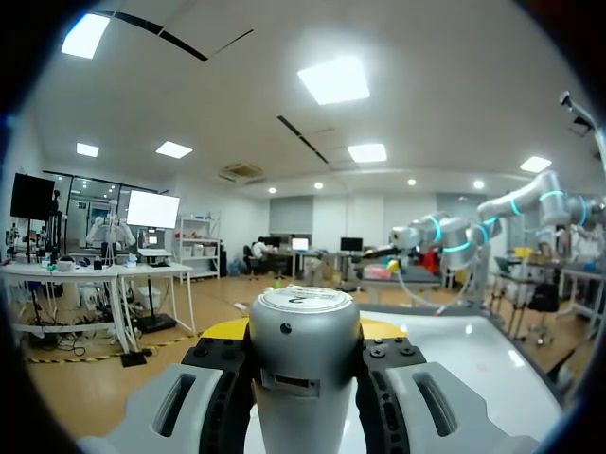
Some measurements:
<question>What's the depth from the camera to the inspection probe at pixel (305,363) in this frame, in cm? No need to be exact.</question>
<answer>~7cm</answer>
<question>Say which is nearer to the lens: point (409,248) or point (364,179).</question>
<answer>point (409,248)</answer>
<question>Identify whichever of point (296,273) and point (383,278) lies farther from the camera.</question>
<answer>point (296,273)</answer>
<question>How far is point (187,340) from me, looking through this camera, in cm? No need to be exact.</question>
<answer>~155cm</answer>
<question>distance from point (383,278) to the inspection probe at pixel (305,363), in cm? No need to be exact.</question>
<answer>~176cm</answer>
